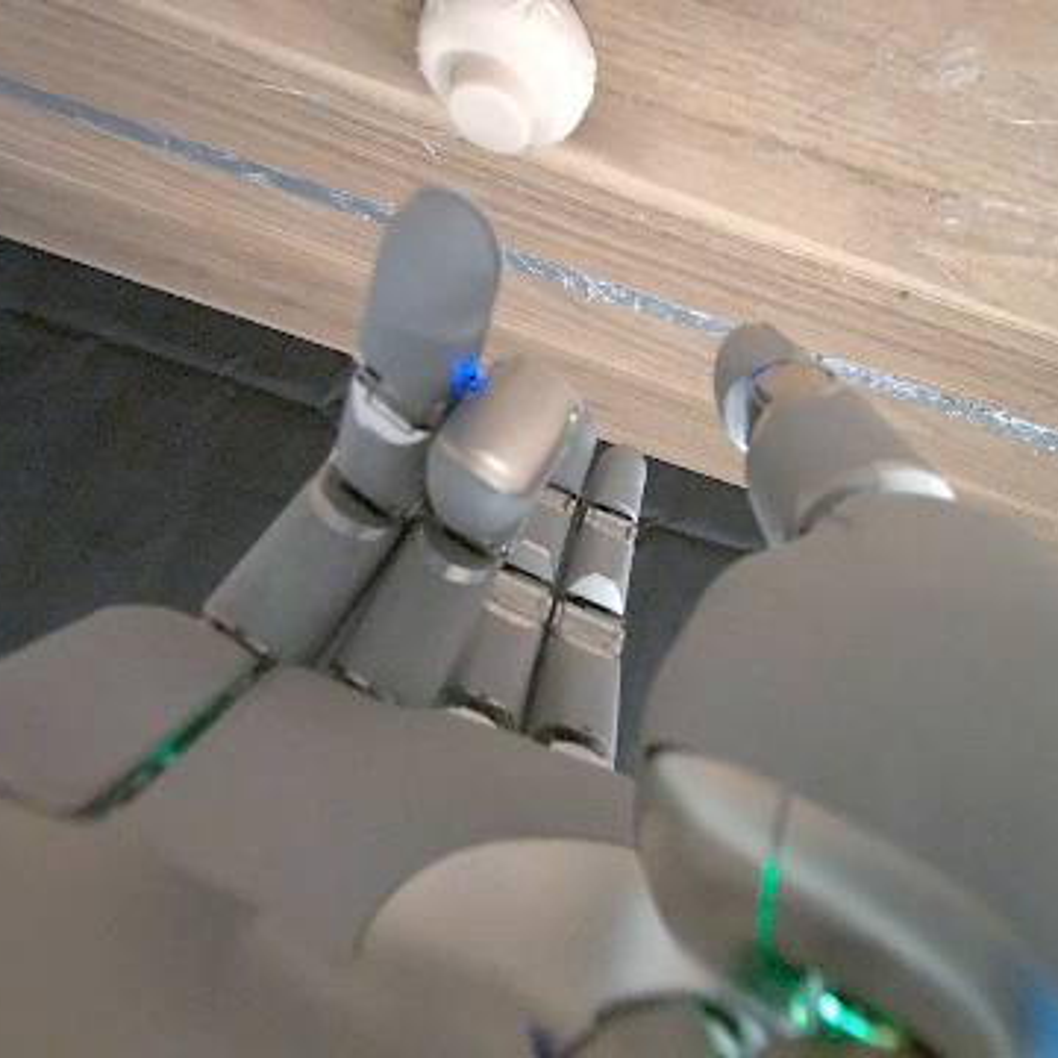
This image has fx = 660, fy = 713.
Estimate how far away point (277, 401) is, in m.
0.541
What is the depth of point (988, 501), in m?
0.417
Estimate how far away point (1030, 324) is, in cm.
23.8
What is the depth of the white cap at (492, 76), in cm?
18.0
